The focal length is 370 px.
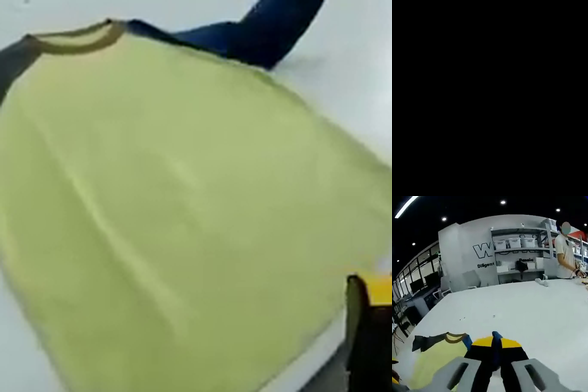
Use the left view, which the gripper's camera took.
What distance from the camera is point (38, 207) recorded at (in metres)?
0.253

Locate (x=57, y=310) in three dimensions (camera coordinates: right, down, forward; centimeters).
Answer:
(-8.3, 7.5, 21.1)

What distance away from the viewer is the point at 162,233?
26.6 cm

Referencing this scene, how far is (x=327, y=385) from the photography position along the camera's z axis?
21.3 cm

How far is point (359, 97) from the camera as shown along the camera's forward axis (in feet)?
1.520

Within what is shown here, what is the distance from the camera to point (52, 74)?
0.353 m

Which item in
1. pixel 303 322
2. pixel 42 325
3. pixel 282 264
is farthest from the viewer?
pixel 282 264

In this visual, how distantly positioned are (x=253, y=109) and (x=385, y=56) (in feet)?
1.326

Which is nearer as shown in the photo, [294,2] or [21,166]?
[21,166]

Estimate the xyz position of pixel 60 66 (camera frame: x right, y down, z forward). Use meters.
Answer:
(-0.149, -0.141, 0.366)

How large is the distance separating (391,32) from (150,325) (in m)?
0.839

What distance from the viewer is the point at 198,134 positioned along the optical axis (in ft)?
1.123

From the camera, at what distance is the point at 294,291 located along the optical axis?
0.257 metres

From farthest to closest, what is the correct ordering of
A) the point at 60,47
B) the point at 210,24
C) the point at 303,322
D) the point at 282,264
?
the point at 210,24 > the point at 60,47 > the point at 282,264 > the point at 303,322

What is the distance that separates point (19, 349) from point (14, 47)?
1.128 feet

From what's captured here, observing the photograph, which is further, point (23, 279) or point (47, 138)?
point (47, 138)

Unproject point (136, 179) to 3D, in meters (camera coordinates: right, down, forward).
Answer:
(-0.048, -0.013, 0.292)

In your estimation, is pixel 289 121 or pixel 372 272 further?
pixel 289 121

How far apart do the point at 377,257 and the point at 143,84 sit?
0.954 feet

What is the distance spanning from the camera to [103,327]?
21.2cm

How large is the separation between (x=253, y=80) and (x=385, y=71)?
0.977 feet

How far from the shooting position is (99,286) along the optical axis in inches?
8.99
